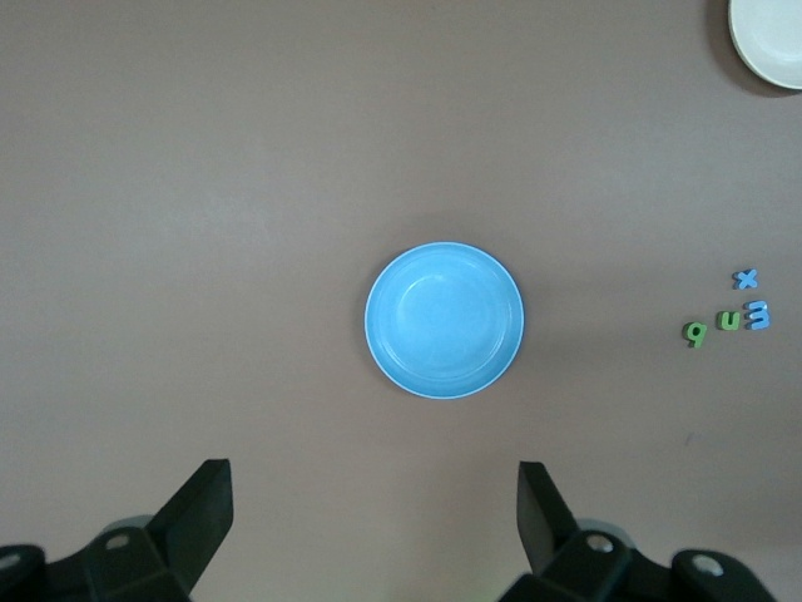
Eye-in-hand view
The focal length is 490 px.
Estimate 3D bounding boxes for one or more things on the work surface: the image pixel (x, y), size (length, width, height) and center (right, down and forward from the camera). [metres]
- blue plate: [444, 320]; [0.195, 0.193, 0.022]; [0.055, 0.026, 0.624] m

